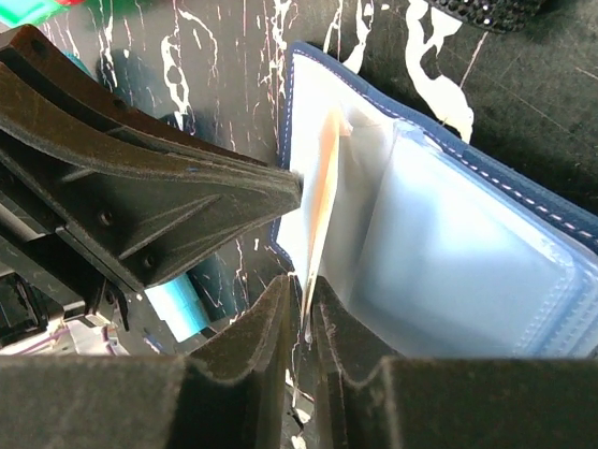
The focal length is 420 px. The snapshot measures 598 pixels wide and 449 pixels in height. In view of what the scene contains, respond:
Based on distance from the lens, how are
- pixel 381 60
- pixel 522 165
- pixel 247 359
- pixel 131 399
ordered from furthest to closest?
1. pixel 381 60
2. pixel 522 165
3. pixel 247 359
4. pixel 131 399

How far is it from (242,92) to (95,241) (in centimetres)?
10.0

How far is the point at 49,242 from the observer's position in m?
0.163

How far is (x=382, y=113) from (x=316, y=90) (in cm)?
3.8

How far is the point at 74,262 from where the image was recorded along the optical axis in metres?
0.172

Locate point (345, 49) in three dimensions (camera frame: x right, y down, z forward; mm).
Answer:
(17, -65, 158)

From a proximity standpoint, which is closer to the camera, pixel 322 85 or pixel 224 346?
pixel 224 346

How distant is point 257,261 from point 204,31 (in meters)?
0.126

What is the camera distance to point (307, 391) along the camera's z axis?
0.249m

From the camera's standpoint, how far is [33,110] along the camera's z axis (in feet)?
0.438

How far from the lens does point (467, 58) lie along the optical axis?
0.126m

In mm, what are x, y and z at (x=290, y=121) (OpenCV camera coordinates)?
(-4, -45, 186)

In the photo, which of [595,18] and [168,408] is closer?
[168,408]

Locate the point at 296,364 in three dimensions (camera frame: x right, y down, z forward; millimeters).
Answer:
(-1, 83, 248)

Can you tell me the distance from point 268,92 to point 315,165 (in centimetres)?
5.2

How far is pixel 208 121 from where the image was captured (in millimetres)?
239

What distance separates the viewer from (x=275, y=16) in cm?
17.8

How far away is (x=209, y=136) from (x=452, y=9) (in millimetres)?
172

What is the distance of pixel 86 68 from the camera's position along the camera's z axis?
0.328 meters

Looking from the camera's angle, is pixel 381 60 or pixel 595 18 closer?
pixel 595 18

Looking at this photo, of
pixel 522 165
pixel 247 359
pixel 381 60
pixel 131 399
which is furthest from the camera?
pixel 381 60

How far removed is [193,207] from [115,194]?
0.030 metres

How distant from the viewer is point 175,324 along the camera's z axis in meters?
0.299
